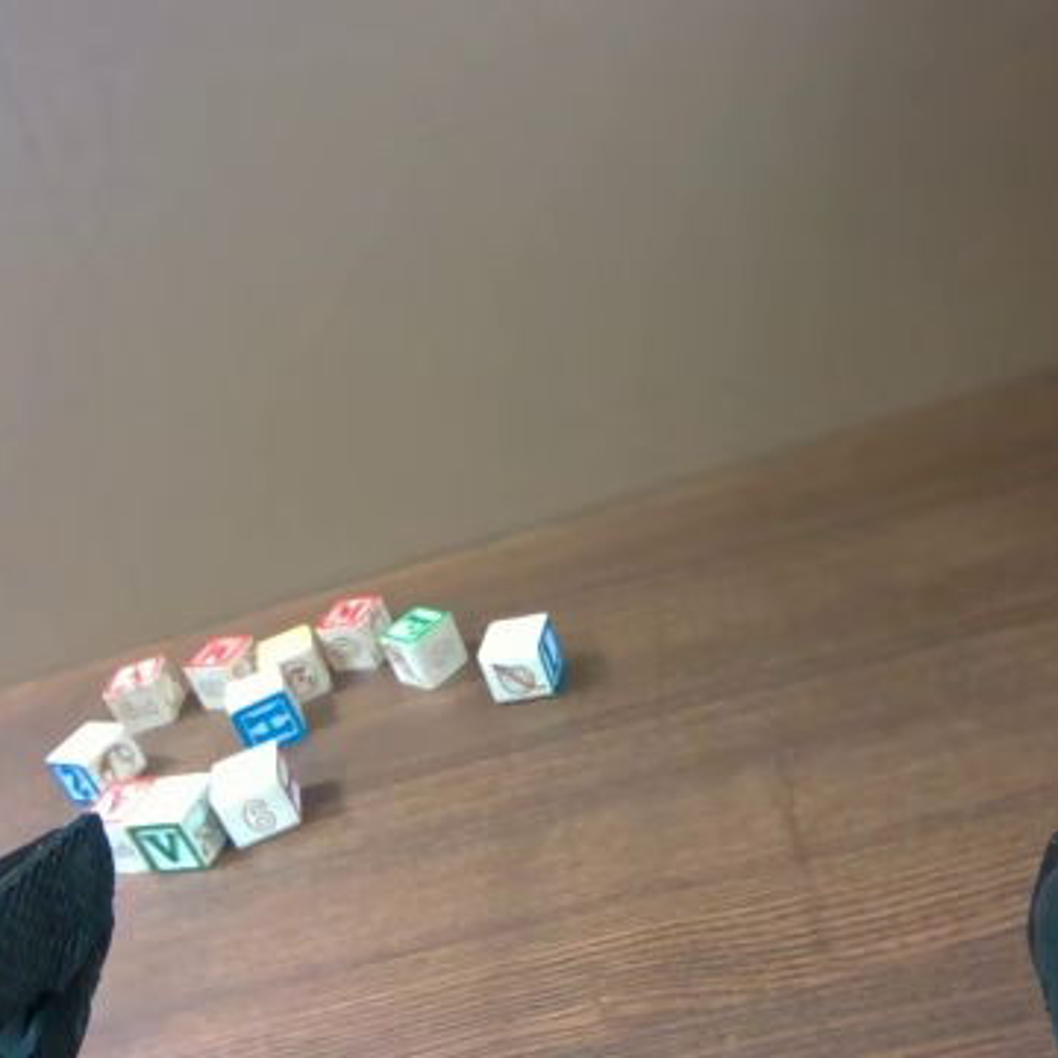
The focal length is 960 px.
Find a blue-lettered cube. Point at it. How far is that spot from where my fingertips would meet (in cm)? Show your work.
Where the fingertips would meet: at (570, 876), depth ~ 9.5 cm
Blue-lettered cube: at (95, 759), depth ~ 48.2 cm
Forward = object depth - fingertip depth = 48.2 - 9.5 = 38.7 cm
Right of the fingertips ~ -24.2 cm
Down from the fingertips ~ 8.4 cm
Total distance = sqrt(forward**2 + right**2 + down**2) = sqrt(38.7**2 + (-24.2)**2 + 8.4**2) = 46.4 cm
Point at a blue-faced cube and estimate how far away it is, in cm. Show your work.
Pixel: (518, 656)
Opposite edges: (514, 617), (527, 699)
Size in pixels = sqrt((527 - 514)**2 + (699 - 617)**2) = 83 px
Physical size ~ 3.9 cm
Distance from the camera = focal length * physical size / size in pixels = 960 * 3.9 / 83 = 45.1 cm
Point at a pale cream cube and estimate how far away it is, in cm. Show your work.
Pixel: (251, 783)
Opposite edges: (238, 756), (272, 834)
Size in pixels = sqrt((272 - 238)**2 + (834 - 756)**2) = 85 px
Physical size ~ 3.8 cm
Distance from the camera = focal length * physical size / size in pixels = 960 * 3.8 / 85 = 42.9 cm
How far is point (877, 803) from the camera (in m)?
0.34
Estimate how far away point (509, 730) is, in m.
0.44
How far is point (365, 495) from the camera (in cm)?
62.5
